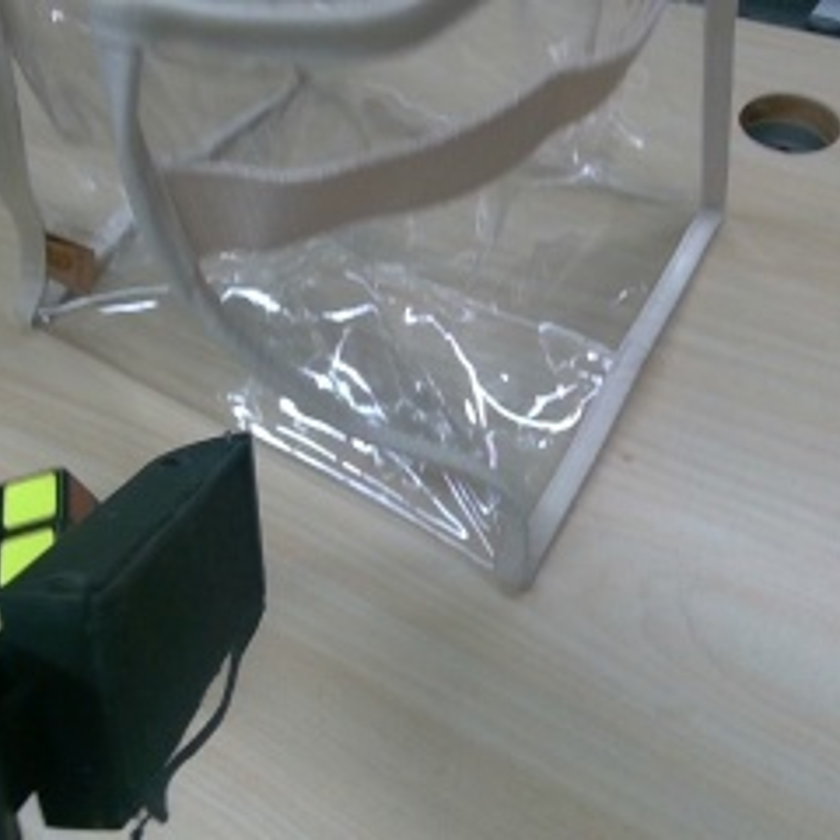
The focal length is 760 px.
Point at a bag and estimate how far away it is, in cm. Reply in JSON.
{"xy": [323, 138], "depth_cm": 38.8}
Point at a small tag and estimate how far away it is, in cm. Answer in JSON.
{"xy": [71, 257], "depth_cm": 30.5}
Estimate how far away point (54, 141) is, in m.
0.40
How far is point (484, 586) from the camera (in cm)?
25.1
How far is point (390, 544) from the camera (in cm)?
26.1
